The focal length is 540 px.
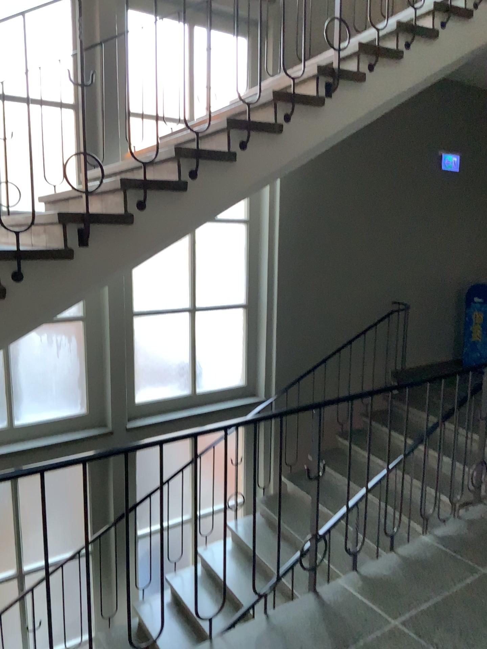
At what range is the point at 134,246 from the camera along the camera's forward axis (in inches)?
105

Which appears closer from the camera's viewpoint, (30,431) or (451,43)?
(451,43)

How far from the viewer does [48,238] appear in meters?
2.44

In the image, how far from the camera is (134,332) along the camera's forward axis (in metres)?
4.84

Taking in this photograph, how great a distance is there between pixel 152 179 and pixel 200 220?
1.06 ft

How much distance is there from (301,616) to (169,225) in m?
1.95

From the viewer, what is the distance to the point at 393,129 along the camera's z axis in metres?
3.91

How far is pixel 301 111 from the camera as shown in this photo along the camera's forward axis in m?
3.08

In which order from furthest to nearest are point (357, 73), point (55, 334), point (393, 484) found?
point (55, 334)
point (393, 484)
point (357, 73)

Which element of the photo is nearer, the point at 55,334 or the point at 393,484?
the point at 393,484

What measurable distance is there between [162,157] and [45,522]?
3.08 metres

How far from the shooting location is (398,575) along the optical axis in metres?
2.69

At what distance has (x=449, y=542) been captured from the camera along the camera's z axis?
9.84 feet

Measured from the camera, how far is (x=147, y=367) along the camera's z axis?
4.99 m

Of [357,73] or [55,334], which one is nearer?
[357,73]

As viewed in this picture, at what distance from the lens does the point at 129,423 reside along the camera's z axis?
486 cm

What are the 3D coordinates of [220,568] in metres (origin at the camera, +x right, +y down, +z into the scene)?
(-0.19, 2.17, 4.68)

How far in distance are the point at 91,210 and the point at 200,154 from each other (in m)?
0.64

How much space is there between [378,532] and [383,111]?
296 cm

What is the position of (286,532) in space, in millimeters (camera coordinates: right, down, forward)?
(388, 1890, 4746)

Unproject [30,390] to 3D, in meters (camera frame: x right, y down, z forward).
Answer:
(-1.71, 0.59, 4.36)

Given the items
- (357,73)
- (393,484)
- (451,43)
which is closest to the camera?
(357,73)

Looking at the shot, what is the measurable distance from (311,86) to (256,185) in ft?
2.11
